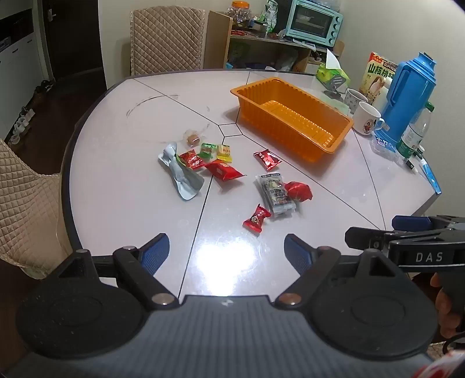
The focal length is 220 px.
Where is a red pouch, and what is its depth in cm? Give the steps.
Position in the image: (254, 223)
Opposite edges: (250, 229), (265, 208)
Span in the image = √((265 - 250)² + (229 - 208)²) = 26 px
Physical span ≈ 4.0 cm
Depth = focal length × physical span / span in the image = 220 × 4.0 / 26 = 33.8 cm
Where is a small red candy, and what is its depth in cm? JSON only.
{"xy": [270, 160], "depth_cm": 42.6}
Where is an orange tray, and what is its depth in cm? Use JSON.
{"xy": [293, 117], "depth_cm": 57.3}
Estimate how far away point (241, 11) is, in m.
1.042
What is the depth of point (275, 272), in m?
0.297
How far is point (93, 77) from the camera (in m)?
2.151
